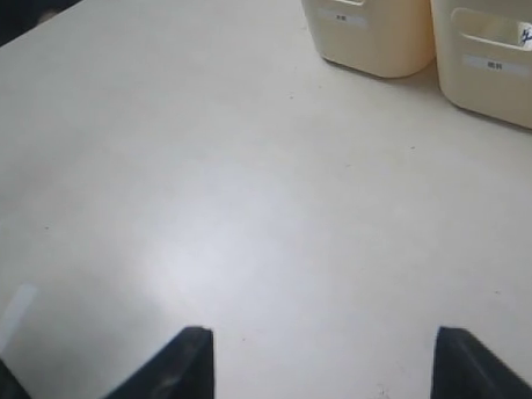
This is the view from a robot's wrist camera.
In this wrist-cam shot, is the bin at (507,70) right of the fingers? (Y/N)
Y.

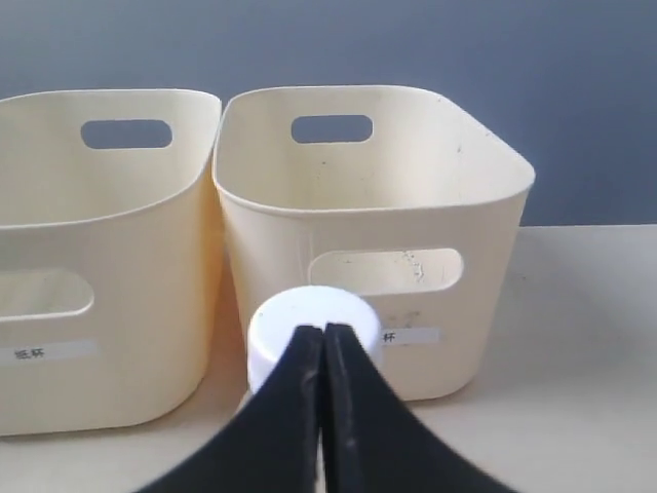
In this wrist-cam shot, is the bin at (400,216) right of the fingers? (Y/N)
Y.

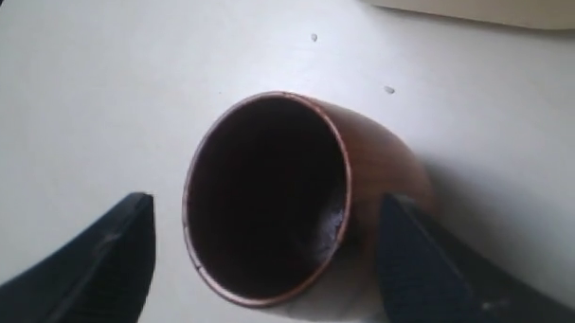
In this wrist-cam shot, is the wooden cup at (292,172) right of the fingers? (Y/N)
Y.

